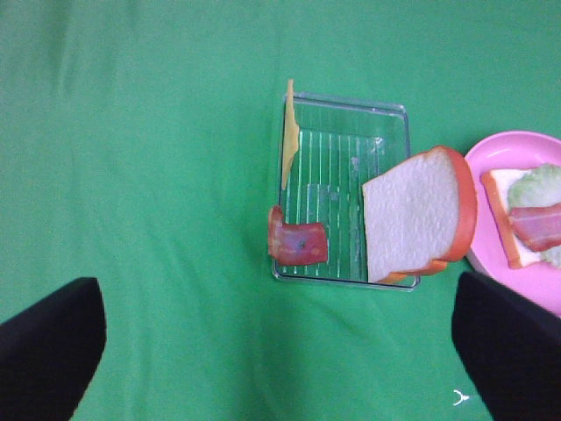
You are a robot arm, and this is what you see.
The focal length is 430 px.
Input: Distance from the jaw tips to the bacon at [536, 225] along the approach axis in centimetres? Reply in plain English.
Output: Approx. 29.8 cm.
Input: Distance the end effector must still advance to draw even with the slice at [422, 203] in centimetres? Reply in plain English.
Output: Approx. 23.3 cm.
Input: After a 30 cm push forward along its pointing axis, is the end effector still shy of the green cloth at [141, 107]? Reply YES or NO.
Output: YES
